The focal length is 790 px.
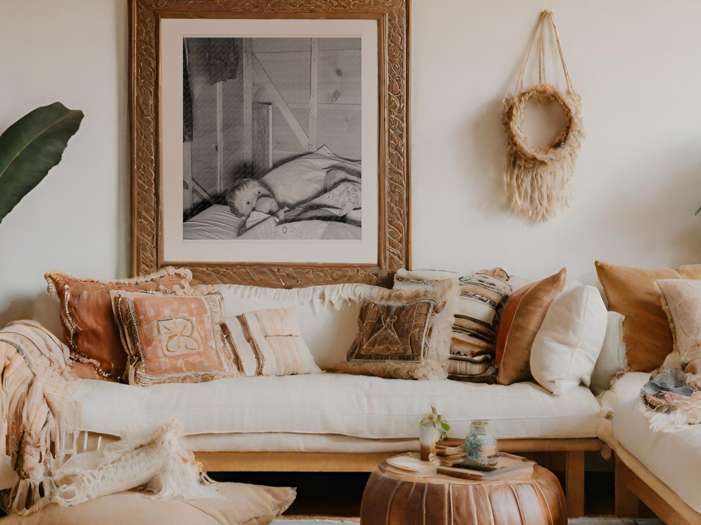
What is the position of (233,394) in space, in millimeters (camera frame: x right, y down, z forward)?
(-426, 481, 2892)

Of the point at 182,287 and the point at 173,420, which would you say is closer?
the point at 173,420

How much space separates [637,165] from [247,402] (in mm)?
2133

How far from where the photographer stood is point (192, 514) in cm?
241

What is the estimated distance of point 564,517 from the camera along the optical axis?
89.7 inches

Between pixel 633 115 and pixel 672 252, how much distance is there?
2.19ft

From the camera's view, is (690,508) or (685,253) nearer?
(690,508)

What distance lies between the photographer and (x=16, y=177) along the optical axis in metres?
3.44

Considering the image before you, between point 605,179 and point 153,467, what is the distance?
2.40 metres

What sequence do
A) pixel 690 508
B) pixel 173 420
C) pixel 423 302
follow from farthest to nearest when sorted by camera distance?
pixel 423 302
pixel 173 420
pixel 690 508

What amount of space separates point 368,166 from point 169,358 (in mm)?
1292

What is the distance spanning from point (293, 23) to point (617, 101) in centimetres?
155

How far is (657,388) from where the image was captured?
8.86ft

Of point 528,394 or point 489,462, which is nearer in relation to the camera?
point 489,462

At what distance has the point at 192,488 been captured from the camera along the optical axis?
2.57 metres

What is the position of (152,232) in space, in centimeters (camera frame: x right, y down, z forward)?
(-92, -14, 372)

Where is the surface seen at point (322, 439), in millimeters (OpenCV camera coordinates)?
(-99, 637, 2842)

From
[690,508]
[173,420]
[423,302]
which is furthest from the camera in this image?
[423,302]

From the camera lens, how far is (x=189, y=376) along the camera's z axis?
122 inches

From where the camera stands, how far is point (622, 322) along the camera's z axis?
3276 mm

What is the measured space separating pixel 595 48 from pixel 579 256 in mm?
969

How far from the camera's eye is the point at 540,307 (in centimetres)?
308

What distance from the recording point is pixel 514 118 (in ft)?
11.8
